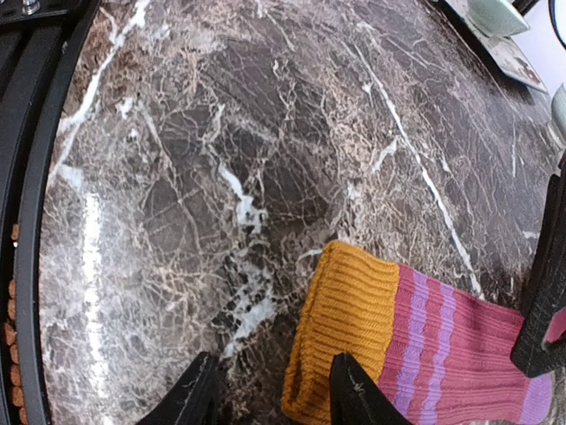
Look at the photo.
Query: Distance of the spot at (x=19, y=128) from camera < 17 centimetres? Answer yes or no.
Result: Yes.
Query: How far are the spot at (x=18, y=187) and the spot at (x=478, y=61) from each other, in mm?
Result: About 436 millimetres.
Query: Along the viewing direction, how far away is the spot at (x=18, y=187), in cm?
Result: Its depth is about 9.6 centimetres.
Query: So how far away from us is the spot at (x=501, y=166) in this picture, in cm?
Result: About 20.3 centimetres.
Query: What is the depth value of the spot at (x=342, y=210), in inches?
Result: Around 5.4 inches.
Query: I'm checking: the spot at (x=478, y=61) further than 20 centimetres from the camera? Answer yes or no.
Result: Yes.
